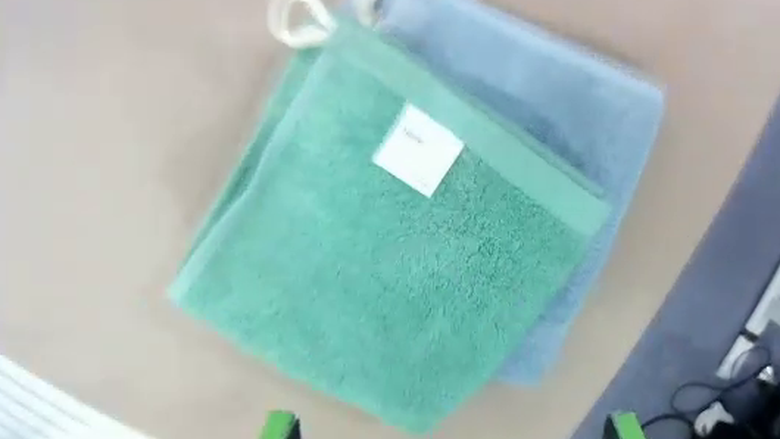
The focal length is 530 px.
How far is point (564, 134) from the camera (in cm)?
26.1
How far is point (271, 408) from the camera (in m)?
0.333
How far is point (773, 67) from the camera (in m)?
0.278
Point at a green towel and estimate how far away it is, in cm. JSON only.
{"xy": [389, 296], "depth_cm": 26.0}
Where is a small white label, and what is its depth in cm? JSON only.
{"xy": [418, 150], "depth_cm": 24.6}
